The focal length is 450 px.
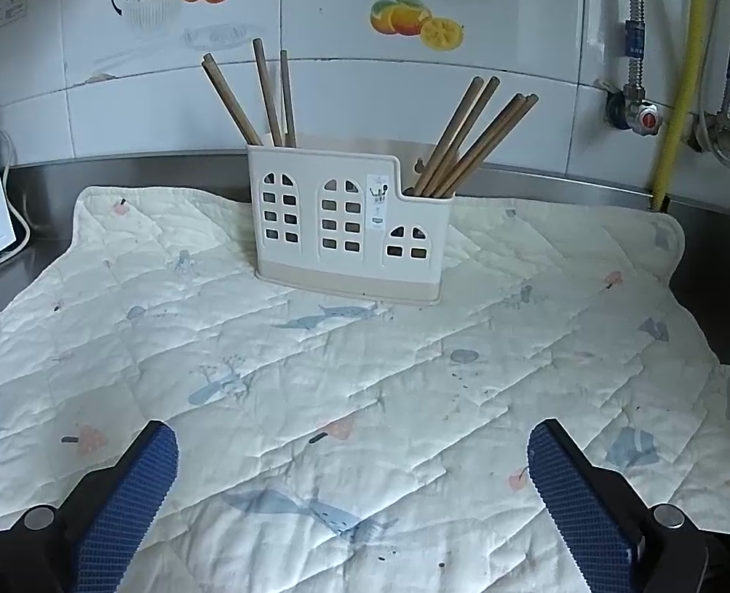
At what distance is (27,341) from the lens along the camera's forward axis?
13.63 inches

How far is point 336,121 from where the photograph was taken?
1.574 feet

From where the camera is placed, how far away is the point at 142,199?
0.516m

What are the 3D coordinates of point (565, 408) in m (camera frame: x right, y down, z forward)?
(0.153, 0.084, 0.310)

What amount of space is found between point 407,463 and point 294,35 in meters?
0.439

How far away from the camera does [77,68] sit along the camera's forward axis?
465 mm

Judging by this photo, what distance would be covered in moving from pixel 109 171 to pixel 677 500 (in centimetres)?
70.9

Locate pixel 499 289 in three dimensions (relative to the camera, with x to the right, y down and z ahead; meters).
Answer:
(0.143, -0.008, 0.463)

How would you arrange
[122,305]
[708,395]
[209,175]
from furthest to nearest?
[209,175] → [122,305] → [708,395]

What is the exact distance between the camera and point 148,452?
84 millimetres

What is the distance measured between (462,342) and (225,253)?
0.296 metres

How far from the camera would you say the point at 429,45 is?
423mm

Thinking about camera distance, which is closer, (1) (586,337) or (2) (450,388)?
(2) (450,388)

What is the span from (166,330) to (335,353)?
0.156 meters

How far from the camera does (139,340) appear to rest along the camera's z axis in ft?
1.190

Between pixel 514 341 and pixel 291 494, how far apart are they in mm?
236

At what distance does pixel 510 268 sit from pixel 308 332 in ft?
0.802

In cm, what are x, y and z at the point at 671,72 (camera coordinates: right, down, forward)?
(35.4, -25.7, 37.8)

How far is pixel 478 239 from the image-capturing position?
1.597 feet

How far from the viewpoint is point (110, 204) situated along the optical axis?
52.1cm

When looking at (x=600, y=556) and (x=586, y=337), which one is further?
(x=586, y=337)

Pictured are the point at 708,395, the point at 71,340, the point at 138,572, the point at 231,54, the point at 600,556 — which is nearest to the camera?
the point at 600,556

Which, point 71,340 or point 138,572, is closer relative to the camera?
point 138,572
